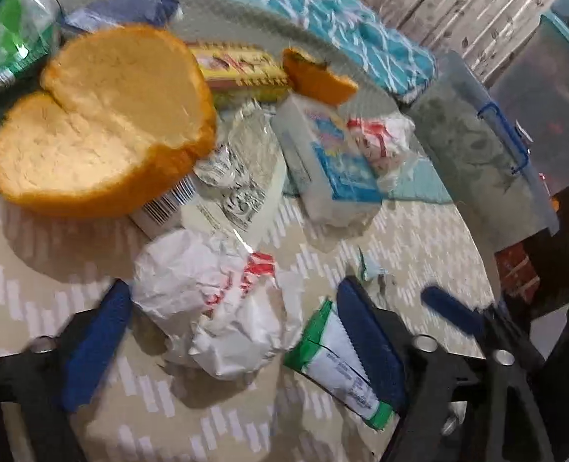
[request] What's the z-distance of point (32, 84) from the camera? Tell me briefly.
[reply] Depth: 0.118 metres.
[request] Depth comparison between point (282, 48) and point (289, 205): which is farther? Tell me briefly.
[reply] It would be point (282, 48).
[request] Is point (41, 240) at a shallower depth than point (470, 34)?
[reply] Yes.
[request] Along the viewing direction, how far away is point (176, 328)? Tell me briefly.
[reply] Roughly 0.102 metres from the viewpoint.
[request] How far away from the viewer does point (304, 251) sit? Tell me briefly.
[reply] Depth: 0.195 metres.
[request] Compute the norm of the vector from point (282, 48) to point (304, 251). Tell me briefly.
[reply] About 0.304 metres, straight-line.
